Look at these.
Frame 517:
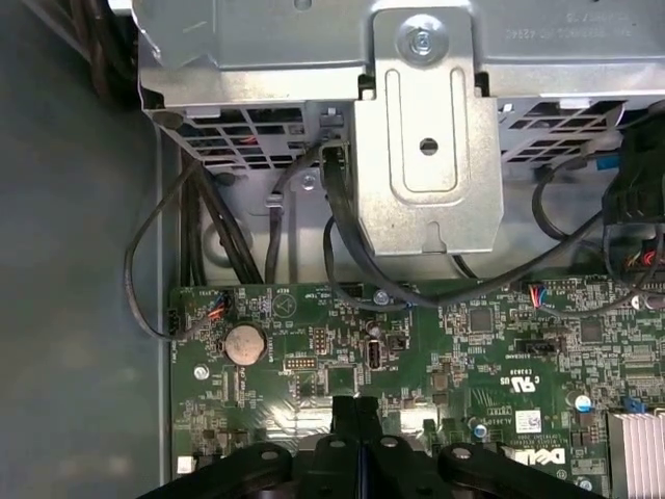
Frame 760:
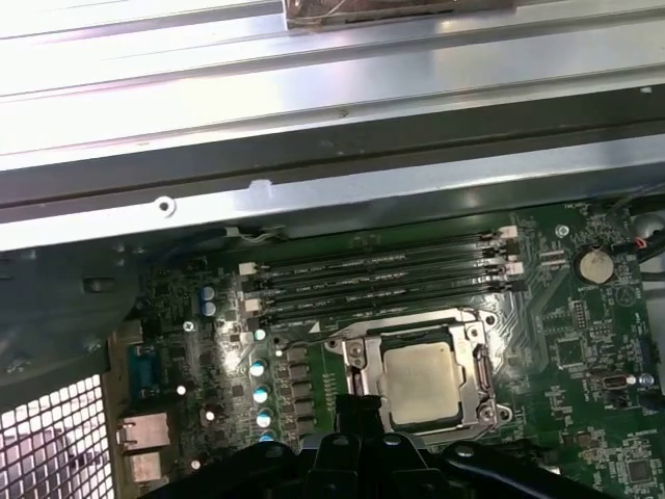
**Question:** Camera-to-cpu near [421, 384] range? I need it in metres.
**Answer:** 0.233

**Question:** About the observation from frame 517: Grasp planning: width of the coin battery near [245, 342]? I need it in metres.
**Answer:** 0.020

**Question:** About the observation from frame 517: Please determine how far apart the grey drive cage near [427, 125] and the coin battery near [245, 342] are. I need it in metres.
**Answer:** 0.135

